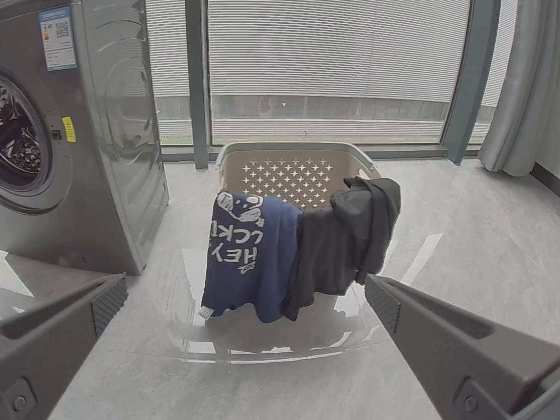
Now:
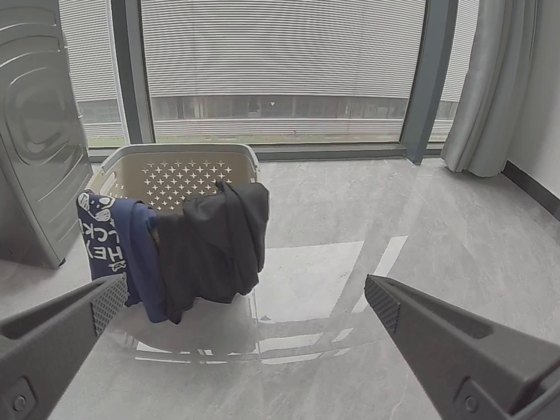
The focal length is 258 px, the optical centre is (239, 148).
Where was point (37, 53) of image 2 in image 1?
[129, 39]
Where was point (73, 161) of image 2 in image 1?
[152, 159]
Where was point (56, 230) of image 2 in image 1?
[140, 235]
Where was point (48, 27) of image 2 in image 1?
[136, 14]
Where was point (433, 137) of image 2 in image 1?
[472, 139]
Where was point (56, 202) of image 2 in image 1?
[140, 204]
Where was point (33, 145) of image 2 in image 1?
[125, 141]
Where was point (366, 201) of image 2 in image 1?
[423, 198]
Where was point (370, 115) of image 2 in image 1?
[416, 117]
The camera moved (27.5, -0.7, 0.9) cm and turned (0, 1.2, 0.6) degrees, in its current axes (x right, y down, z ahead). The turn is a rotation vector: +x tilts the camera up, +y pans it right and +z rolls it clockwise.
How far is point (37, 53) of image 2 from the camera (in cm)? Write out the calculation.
Match in image 1: (129, 39)
Lens distortion: too large to triangulate
Depth by eye ~ 59.2 cm
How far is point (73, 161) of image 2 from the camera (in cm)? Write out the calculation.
Match in image 1: (152, 159)
Lens distortion: too large to triangulate
Depth by eye ~ 80.2 cm
